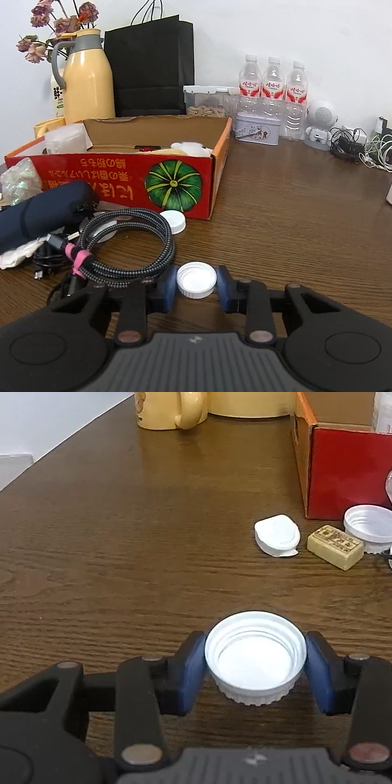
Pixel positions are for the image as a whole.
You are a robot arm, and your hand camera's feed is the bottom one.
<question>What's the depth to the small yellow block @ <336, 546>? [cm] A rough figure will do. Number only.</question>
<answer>22</answer>
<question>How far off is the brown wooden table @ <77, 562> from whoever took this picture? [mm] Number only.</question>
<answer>255</answer>
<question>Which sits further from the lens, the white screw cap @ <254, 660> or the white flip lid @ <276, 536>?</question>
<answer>white flip lid</answer>
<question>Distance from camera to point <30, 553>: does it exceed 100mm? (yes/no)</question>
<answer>Yes.</answer>
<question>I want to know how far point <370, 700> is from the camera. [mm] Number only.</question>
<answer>79</answer>
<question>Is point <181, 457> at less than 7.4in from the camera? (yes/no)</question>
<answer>No.</answer>
